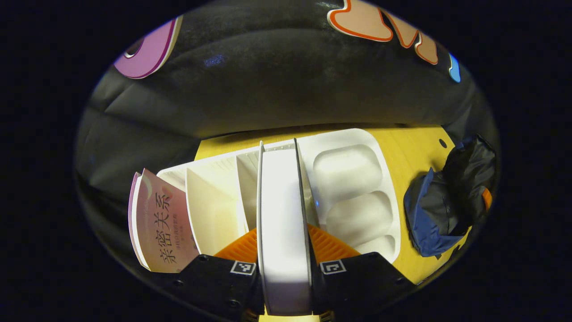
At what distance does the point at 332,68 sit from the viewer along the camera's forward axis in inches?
6.64

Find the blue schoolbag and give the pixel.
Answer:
[440,210]

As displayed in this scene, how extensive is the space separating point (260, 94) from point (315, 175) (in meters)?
0.182

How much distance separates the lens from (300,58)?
0.150 meters

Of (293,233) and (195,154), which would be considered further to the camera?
(195,154)

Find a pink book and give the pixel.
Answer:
(158, 223)

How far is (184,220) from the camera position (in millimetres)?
150

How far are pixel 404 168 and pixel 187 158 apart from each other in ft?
2.237

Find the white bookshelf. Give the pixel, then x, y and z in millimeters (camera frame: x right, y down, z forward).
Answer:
[214,201], at (-124, 75, 215)

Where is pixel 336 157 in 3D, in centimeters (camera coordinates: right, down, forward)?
(6.2, -0.8, 17.1)

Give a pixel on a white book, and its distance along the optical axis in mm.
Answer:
(281, 214), 102 mm

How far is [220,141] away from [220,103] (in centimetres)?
22.1

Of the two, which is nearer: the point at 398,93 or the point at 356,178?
the point at 356,178

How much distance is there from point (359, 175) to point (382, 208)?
0.196ft

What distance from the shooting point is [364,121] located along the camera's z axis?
340 millimetres

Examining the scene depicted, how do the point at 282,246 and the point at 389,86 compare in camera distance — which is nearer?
the point at 282,246

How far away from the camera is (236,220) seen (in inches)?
10.67

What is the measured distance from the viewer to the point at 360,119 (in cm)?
32.8

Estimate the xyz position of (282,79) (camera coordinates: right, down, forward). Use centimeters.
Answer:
(-0.8, -14.9, 19.0)

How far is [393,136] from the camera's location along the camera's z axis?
1.212ft

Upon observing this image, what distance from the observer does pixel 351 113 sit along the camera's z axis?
301 mm
